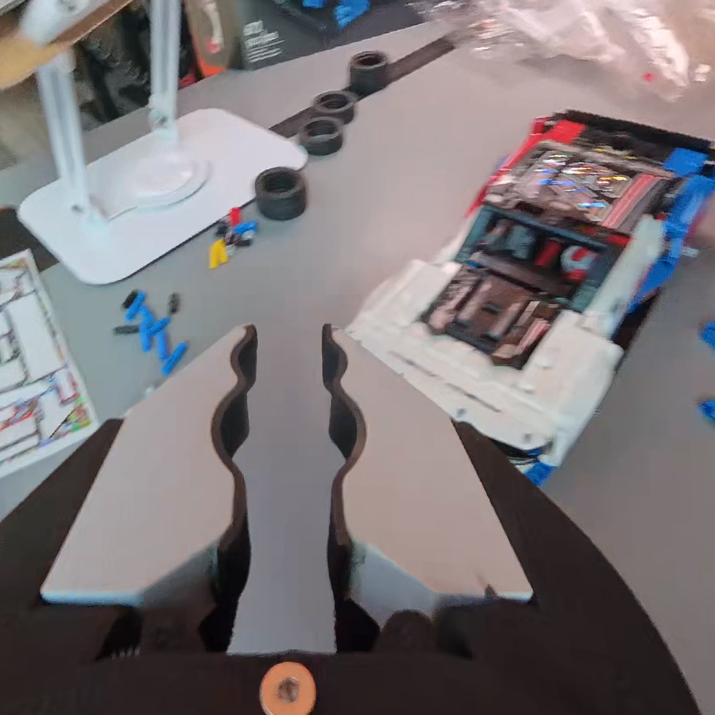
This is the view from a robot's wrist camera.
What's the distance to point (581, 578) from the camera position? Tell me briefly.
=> Depth: 7.0 cm.
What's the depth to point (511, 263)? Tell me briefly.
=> The camera is 26.4 cm from point (511, 263).
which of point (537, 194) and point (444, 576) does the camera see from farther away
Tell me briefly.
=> My answer is point (537, 194).
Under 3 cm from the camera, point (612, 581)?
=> No.
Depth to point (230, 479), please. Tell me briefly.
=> 7.8 cm, roughly.
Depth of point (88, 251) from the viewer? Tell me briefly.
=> 34.3 cm.
